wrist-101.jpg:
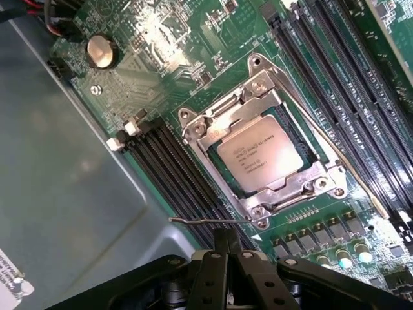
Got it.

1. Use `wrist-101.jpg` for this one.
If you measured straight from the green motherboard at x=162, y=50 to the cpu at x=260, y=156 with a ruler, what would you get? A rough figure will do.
9 cm
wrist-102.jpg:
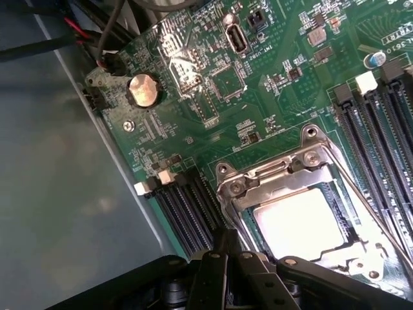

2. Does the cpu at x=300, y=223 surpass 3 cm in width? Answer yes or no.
Yes
